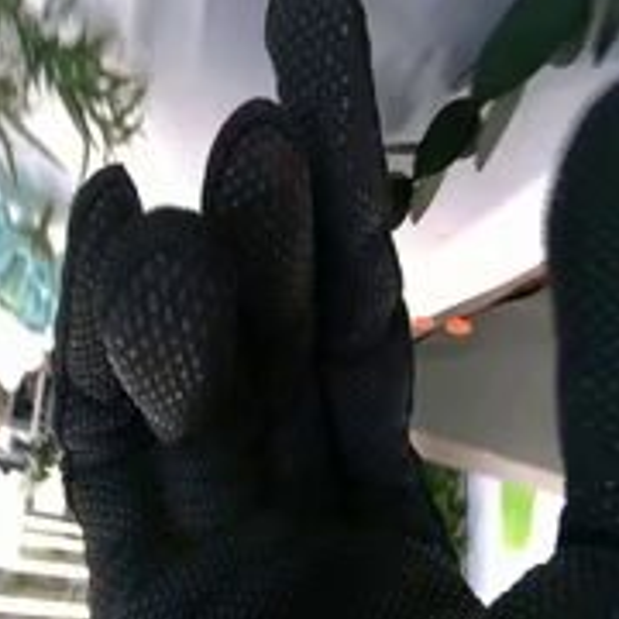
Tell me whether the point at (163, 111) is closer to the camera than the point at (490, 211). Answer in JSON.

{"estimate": true}

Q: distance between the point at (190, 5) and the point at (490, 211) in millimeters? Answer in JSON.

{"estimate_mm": 108}

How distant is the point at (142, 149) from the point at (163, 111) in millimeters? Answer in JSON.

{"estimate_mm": 18}

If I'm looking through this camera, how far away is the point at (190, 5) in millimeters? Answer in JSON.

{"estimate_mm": 96}

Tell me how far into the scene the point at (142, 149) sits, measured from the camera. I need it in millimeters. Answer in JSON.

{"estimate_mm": 133}

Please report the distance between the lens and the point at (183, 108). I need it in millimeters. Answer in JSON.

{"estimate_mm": 118}

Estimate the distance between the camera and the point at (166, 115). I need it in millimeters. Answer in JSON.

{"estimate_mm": 121}

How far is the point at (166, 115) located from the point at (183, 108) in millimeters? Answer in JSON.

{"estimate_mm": 7}

